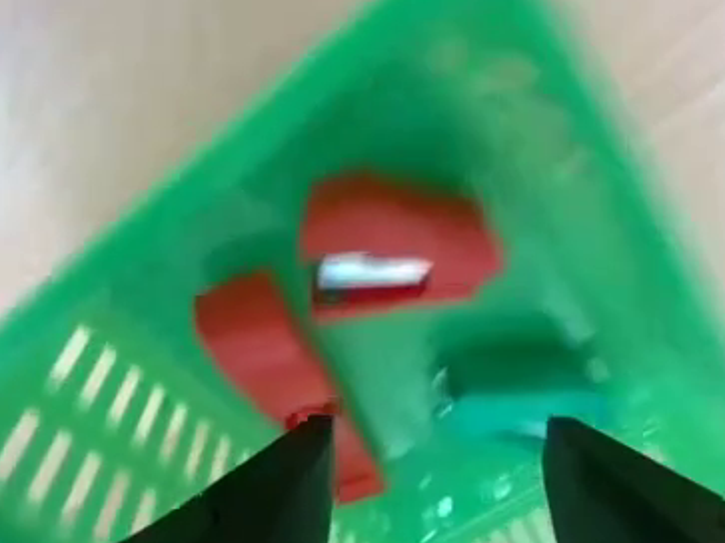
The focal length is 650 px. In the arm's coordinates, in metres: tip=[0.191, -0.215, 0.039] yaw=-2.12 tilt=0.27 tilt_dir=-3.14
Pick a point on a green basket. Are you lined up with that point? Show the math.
Green basket: at (84, 422)
Spot straight below the gripper: (391, 300)
Offset right in the image ≈ -0.066 m
Offset up in the image ≈ -0.011 m
Image right, in the arm's axes = (cos(yaw), sin(yaw)) = (cos(-2.12), sin(-2.12)) = (-0.522, -0.853)
Image up, in the arm's axes = (-sin(yaw), cos(yaw)) = (0.853, -0.522)
Move = offset right * image right + offset up * image up = -0.066 * (-0.522, -0.853) + (-0.011) * (0.853, -0.522) = (0.025, 0.062) m
Goal = tip + move = (0.191, -0.215) + (0.025, 0.062) = (0.216, -0.153) m
Length of the move = sqrt(0.025^2 + 0.062^2) = 0.067 m
Lined up (within 0.02 m)? 0.067 >= 0.02, so no
